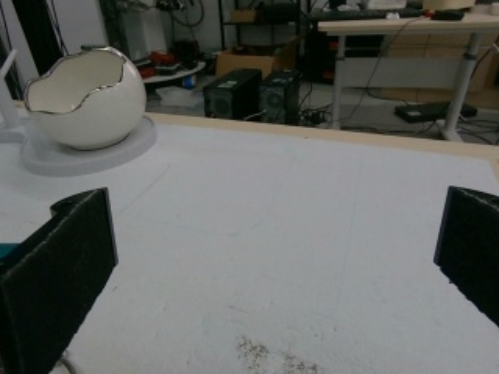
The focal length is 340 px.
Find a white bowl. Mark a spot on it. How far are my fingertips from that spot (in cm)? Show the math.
Where the fingertips would meet: pixel (265, 206), depth ≈ 11.2 cm
White bowl: pixel (86, 98), depth ≈ 34.9 cm
Ahead = object depth - fingertip depth = 34.9 - 11.2 = 23.7 cm
Right of the fingertips ≈ -16.6 cm
Down from the fingertips ≈ -9.7 cm
Distance = √(ahead² + right² + down²) = √(23.7² + (-16.6)² + (-9.7)²) = 30.5 cm
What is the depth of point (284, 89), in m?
1.737
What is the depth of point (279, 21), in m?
2.684
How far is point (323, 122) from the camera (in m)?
2.025
